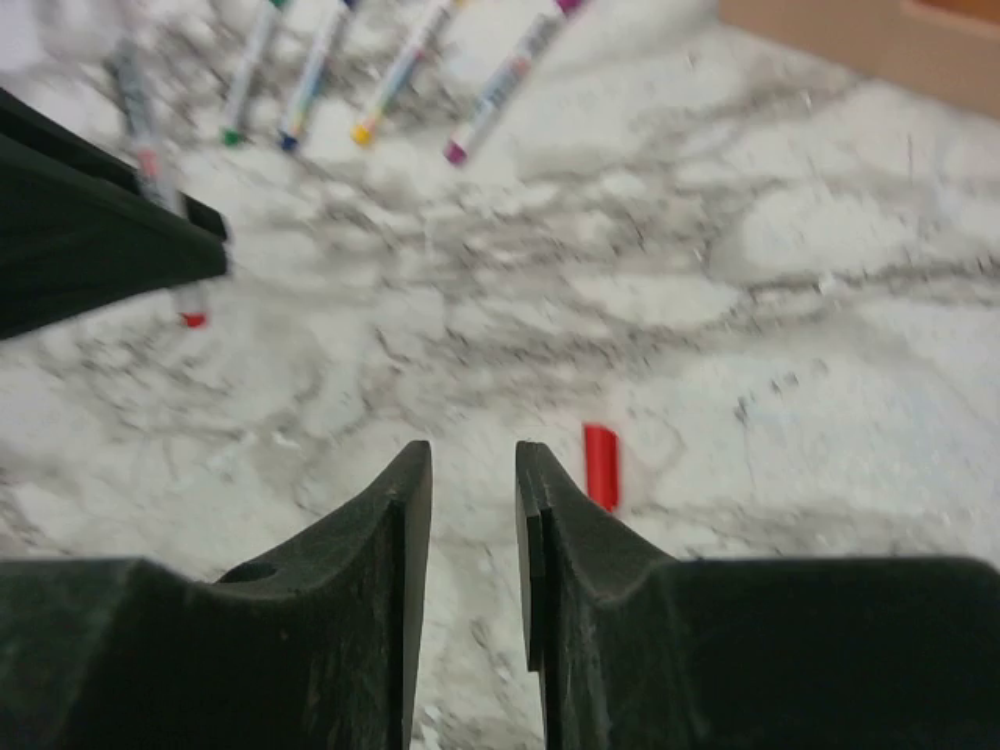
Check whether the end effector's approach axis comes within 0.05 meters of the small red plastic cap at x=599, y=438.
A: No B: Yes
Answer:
A
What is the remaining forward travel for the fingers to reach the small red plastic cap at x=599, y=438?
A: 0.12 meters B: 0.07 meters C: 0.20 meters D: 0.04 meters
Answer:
B
